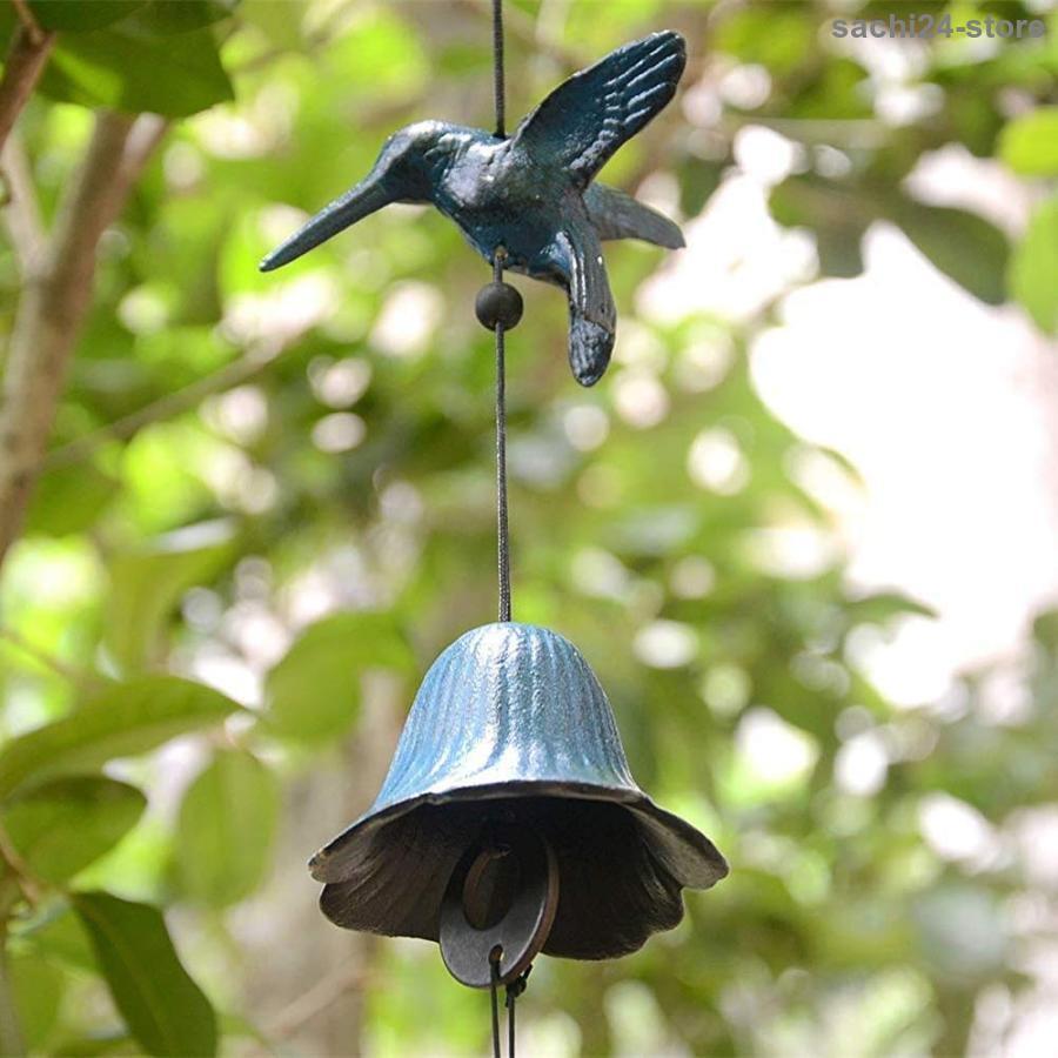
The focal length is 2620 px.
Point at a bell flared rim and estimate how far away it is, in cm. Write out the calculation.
Location: (650, 815)
Endpoints: (333, 839), (721, 854)
Size in pixels = sqrt((721 - 333)^2 + (854 - 839)^2) = 388 px
Physical size ≈ 6.5 cm
Depth = focal length * physical size / size in pixels = 2620 * 6.5 / 388 = 43.9 cm
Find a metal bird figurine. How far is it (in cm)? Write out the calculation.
Location: (533, 187)
Endpoints: (261, 268), (674, 92)
Size in pixels = sqrt((674 - 261)^2 + (268 - 92)^2) = 449 px
Physical size ≈ 7.9 cm
Depth = focal length * physical size / size in pixels = 2620 * 7.9 / 449 = 46.1 cm
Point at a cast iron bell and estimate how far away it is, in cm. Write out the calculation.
Location: (515, 798)
Endpoints: (384, 784), (727, 872)
Size in pixels = sqrt((727 - 384)^2 + (872 - 784)^2) = 354 px
Physical size ≈ 6.1 cm
Depth = focal length * physical size / size in pixels = 2620 * 6.1 / 354 = 45.1 cm
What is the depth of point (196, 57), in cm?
52.6
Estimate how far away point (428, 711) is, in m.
0.453
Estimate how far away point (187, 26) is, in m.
0.524
